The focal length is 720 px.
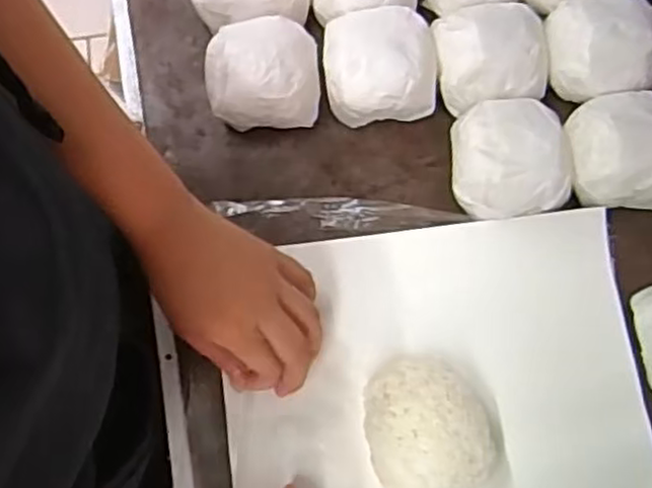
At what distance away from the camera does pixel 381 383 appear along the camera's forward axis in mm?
456

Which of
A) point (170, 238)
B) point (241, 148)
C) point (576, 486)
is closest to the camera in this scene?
point (170, 238)

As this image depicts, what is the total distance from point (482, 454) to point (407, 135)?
0.753ft

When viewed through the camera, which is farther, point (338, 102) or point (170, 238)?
point (338, 102)

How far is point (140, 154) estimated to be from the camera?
409 millimetres

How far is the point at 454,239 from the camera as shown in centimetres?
50.4

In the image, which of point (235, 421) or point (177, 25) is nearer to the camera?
point (235, 421)

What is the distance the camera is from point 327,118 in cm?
52.8

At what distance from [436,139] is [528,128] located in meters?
0.07

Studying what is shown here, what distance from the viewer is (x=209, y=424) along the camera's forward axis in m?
0.48

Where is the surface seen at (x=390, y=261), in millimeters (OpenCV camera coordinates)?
(45, 12, 502)

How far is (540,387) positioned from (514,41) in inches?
9.44

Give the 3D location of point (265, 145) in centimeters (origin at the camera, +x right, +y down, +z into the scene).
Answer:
(-4.5, -7.2, 52.8)

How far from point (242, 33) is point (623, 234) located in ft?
1.00

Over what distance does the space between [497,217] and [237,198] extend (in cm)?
18.0

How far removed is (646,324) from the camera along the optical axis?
0.48m

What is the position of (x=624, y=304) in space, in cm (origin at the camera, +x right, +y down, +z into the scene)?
(20.5, 4.2, 49.8)

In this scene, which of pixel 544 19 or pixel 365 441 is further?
pixel 544 19

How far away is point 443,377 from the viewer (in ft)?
1.47

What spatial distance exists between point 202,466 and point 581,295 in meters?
0.28

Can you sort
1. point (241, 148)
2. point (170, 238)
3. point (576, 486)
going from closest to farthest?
point (170, 238) → point (576, 486) → point (241, 148)

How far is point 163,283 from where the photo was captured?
415mm

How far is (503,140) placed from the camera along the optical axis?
484mm
